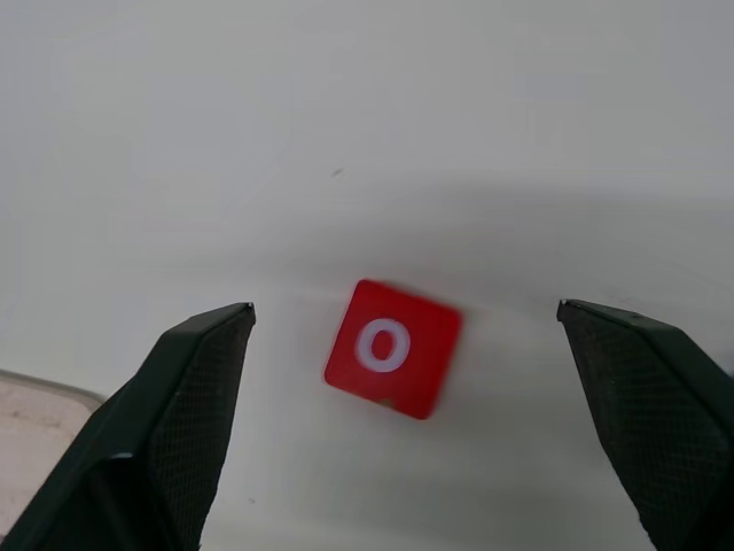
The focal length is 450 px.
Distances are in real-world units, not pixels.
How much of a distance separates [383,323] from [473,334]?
0.027 m

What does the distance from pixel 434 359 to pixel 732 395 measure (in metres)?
0.073

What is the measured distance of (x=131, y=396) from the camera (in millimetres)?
63

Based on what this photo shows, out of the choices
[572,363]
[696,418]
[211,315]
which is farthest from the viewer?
[572,363]

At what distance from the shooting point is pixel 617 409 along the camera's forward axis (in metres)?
0.081

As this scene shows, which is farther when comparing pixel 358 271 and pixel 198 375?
pixel 358 271

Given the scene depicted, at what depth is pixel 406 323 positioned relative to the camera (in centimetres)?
13.0

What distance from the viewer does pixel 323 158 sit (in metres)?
0.150

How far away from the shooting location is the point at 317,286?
0.136 m

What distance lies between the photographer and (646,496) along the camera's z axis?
0.072 m

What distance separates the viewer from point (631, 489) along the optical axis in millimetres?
76

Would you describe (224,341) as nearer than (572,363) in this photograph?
Yes

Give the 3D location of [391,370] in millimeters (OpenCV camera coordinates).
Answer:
(9, 27, 127)

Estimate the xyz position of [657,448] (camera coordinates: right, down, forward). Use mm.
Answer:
(46, 27, 70)

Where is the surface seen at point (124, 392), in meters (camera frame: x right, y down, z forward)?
(-0.034, 0.017, 0.064)

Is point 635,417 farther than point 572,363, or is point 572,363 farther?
point 572,363

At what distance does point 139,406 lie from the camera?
61 millimetres

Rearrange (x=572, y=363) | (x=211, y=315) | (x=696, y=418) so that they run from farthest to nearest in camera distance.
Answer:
(x=572, y=363)
(x=211, y=315)
(x=696, y=418)

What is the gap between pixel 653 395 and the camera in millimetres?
70

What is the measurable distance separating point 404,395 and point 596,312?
0.189ft
